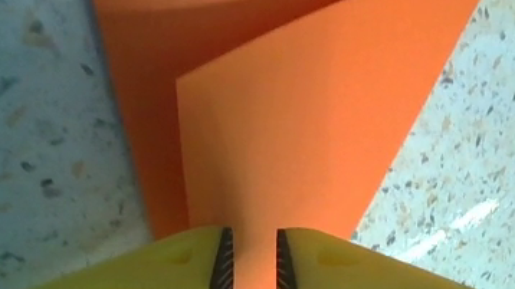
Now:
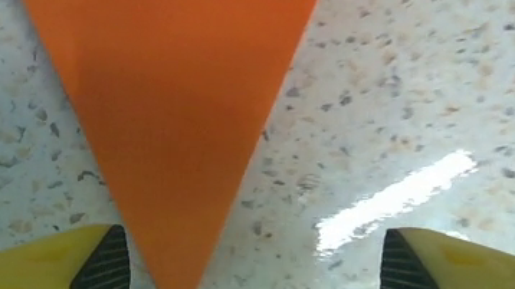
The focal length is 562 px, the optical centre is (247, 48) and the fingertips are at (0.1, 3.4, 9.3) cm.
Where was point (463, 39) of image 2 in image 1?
[486, 181]
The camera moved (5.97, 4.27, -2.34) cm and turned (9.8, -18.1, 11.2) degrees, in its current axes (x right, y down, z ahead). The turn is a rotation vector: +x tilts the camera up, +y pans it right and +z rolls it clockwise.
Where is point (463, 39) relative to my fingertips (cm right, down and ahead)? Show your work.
Match in image 1: (486, 181)
Lens distortion: small
With the camera's turn undone = (486, 181) rotated by (-9.8, 18.1, -11.2) degrees = (803, 248)
Parallax in x = 803 - 463 = 340 px
Pixels from centre = 803 - 247 = 556 px
Depth = (focal length × move right - pixels from centre × move ahead) / parallax = (562 × 5.97 - 556 × (-2.34)) / 340 = (3355.14 - (-1301.04)) / 340 = 4656.18 / 340 = 13.7 cm
Right of the camera = (x - centre x) × depth / focal length = (463 - 247) × 13.7 / 562 = 5.3 cm
Down from the camera = (y - centre y) × depth / focal length = (39 - 48) × 13.7 / 562 = -0.2 cm
Offset = (right, down, depth) - fingertips = (5.3, -0.2, 13.7) - (0.1, 3.4, 9.3) = (5.2, -3.6, 4.4) cm
Between the fingers? no
